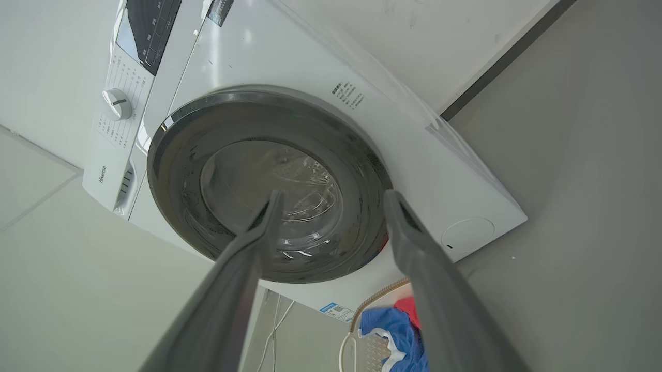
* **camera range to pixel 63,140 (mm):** 1091
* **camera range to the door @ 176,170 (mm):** 478
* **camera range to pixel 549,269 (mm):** 480
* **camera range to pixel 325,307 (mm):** 779
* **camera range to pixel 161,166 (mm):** 462
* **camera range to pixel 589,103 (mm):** 582
